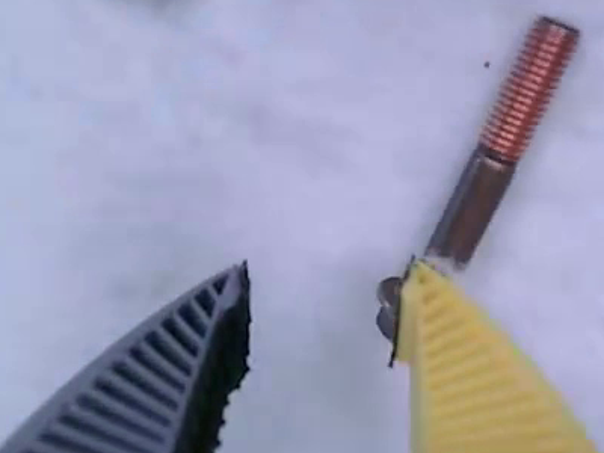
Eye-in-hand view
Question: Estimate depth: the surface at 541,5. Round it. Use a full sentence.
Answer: Measured from the camera, the surface at 541,5 is 0.13 m away.

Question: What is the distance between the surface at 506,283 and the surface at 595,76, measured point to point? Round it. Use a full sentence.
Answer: The surface at 506,283 and the surface at 595,76 are 0.05 m apart.

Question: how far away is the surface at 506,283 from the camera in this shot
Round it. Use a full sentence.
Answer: The camera sees the surface at 506,283 at a depth of 0.16 m.

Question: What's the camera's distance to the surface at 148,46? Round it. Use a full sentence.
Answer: The camera's distance to the surface at 148,46 comes out to 0.17 m.

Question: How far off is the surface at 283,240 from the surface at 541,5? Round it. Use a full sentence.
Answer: From the surface at 541,5 to the surface at 283,240 it is 0.08 m.

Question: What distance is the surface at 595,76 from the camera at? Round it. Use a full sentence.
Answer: The surface at 595,76 has a depth from the camera of 0.13 m.

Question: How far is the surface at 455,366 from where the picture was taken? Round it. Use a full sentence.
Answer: The camera is separated from the surface at 455,366 by 0.10 m.

